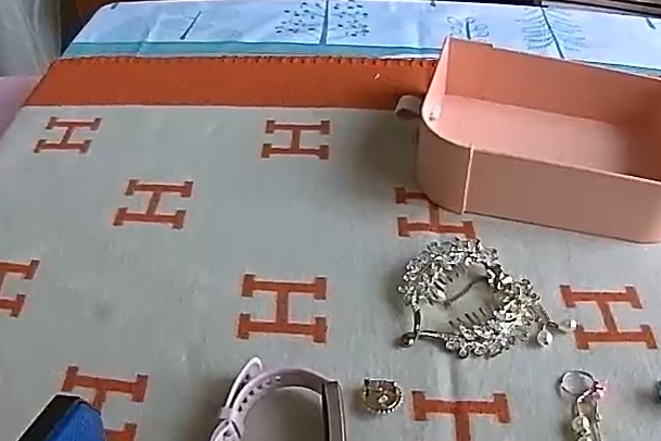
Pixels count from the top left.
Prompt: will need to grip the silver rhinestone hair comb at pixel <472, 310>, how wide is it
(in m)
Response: 0.076 metres.

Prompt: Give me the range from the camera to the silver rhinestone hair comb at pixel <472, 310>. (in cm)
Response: 34.4 centimetres.

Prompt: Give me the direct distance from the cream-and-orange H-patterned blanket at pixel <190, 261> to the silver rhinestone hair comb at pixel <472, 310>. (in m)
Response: 0.158 metres.

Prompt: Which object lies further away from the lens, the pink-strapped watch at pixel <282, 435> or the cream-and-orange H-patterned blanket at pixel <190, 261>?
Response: The cream-and-orange H-patterned blanket.

